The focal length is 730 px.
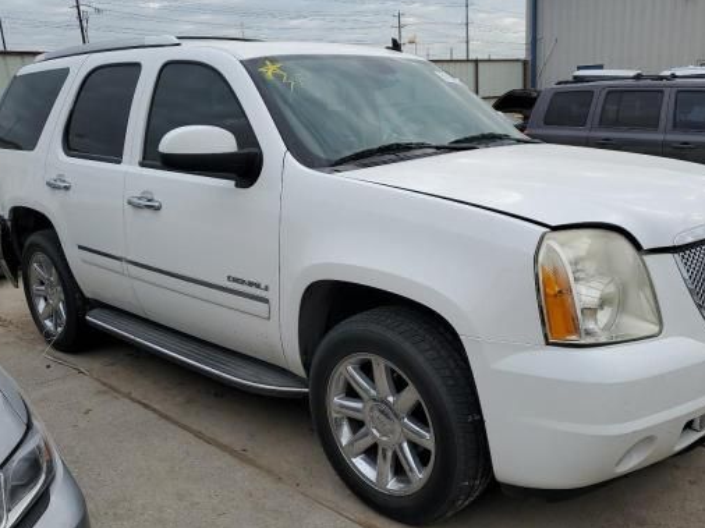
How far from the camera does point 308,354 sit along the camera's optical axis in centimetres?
309

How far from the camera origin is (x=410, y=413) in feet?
8.67

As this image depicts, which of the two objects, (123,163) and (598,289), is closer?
(598,289)

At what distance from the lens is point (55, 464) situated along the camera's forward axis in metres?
1.93

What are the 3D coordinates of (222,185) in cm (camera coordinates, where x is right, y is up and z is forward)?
(-57, 34, 322)

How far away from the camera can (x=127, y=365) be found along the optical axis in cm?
465

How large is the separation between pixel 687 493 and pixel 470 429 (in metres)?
1.15

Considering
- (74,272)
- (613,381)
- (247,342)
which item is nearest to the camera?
(613,381)

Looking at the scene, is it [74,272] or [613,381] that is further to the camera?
[74,272]

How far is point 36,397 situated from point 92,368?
0.46 m

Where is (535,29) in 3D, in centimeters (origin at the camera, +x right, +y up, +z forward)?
(523, 667, 2093)

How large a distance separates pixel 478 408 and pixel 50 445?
1331 millimetres

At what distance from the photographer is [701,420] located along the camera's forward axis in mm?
2416

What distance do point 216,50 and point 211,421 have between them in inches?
73.1

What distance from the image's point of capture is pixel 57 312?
4882 millimetres

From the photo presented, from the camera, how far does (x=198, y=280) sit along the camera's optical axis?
342 centimetres

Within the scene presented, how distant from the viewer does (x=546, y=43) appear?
20.7 meters

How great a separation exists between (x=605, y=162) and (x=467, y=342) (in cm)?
123

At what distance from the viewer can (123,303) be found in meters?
4.17

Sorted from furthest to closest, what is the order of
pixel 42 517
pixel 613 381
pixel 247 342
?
pixel 247 342
pixel 613 381
pixel 42 517

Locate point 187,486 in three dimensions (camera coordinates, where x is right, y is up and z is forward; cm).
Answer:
(-72, -98, 315)

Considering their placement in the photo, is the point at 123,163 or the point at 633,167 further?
the point at 123,163

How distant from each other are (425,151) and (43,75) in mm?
2868
